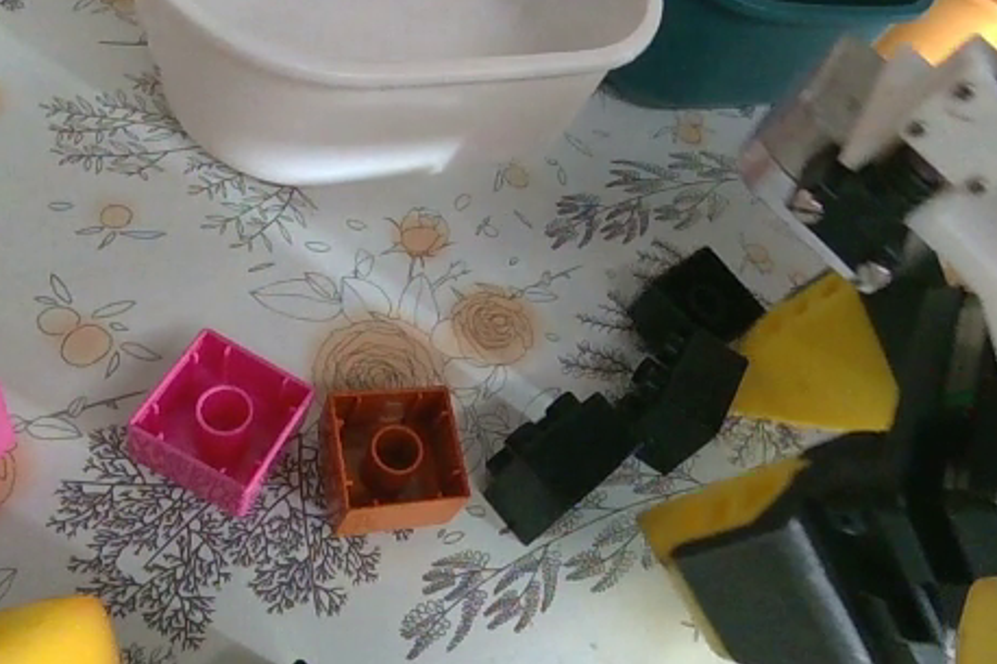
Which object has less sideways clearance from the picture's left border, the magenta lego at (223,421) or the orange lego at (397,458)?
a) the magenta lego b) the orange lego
a)
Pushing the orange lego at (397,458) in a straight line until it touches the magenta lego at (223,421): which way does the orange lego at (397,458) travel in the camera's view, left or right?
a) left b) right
a)
